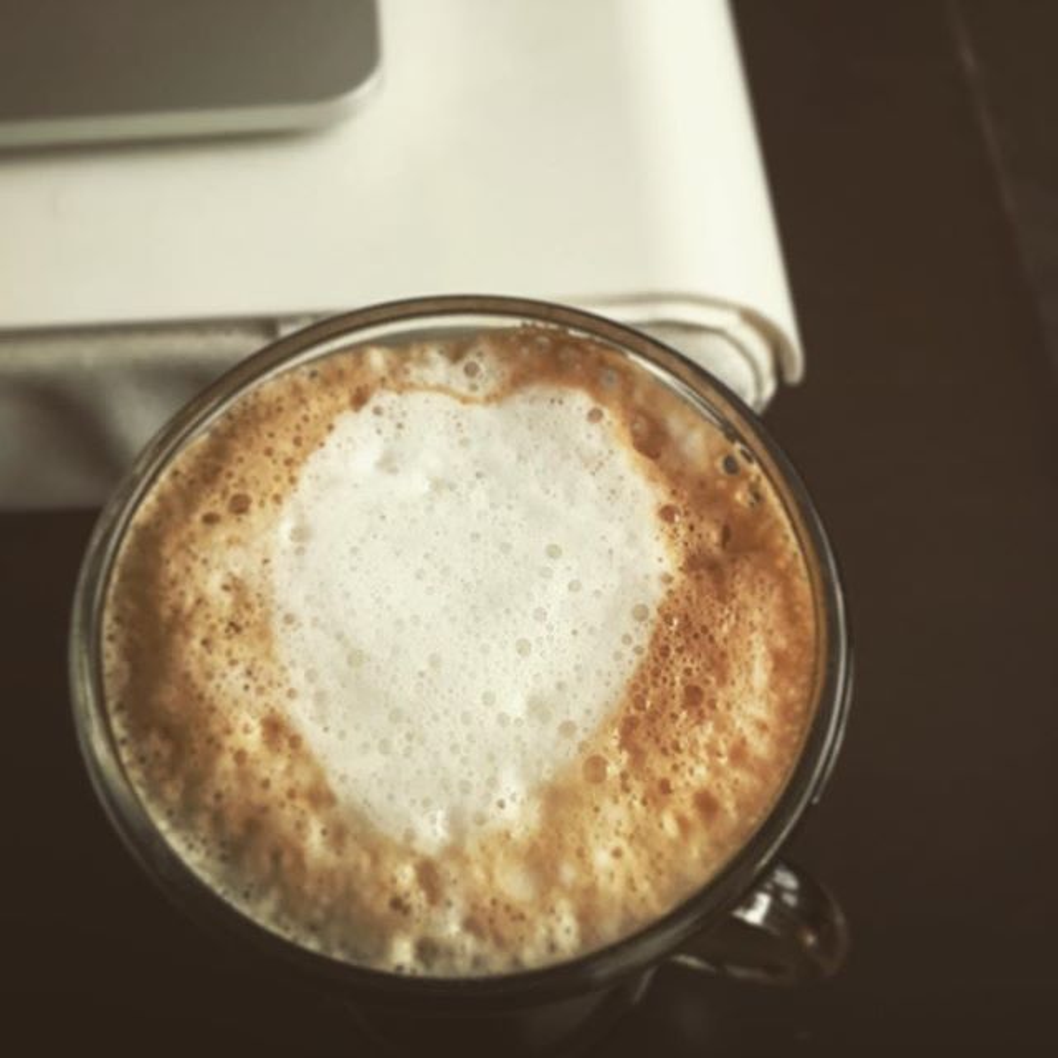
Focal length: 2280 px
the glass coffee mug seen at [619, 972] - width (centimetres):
8.0
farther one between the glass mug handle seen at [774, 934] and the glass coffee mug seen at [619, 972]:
glass mug handle
